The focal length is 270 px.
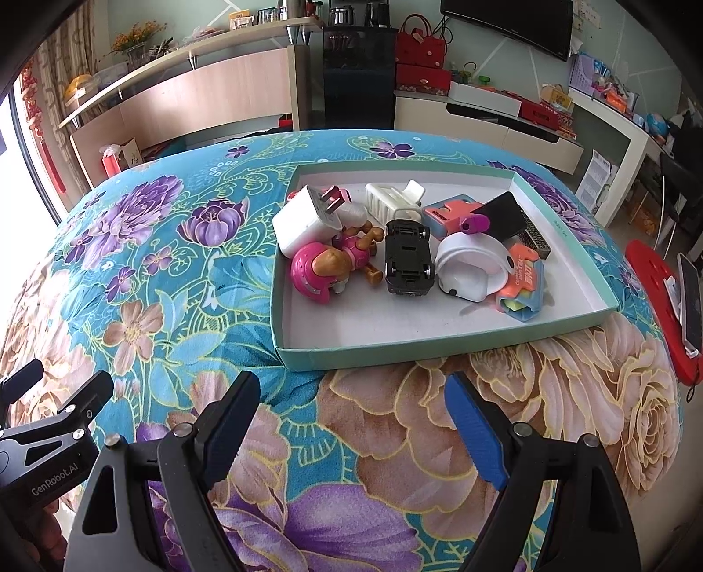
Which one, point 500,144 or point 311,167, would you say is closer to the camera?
point 311,167

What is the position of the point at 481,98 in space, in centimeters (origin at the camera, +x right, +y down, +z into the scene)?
(69.4, -107.8, 99.4)

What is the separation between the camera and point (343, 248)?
196mm

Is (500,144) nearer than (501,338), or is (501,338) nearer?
(501,338)

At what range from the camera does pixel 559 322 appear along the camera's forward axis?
6.05 inches

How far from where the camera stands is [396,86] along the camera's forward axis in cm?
107.6

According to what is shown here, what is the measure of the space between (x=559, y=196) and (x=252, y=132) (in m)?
1.694

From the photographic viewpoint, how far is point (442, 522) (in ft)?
0.354

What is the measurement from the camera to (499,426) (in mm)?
72

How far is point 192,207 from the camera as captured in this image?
11.32 inches

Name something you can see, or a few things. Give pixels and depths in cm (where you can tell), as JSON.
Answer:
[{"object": "white rounded case", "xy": [470, 264], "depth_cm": 18.8}, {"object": "upturned black toy car", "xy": [409, 258], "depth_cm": 18.7}, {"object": "shallow teal box", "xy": [365, 352], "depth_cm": 15.1}, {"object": "flowered blanket", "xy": [176, 273], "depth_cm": 22.0}, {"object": "white plug charger", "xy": [303, 220], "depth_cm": 18.1}, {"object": "red stool", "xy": [659, 308]}]

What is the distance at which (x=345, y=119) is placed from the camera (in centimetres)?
108.5

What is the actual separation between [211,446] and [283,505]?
8.9 cm

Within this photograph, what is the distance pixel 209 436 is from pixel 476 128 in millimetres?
1579

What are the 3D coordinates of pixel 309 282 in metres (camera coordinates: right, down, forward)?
(-0.027, -0.013, 0.176)

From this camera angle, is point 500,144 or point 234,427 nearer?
point 234,427

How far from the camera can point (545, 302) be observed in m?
0.194

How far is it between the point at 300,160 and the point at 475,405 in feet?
1.195
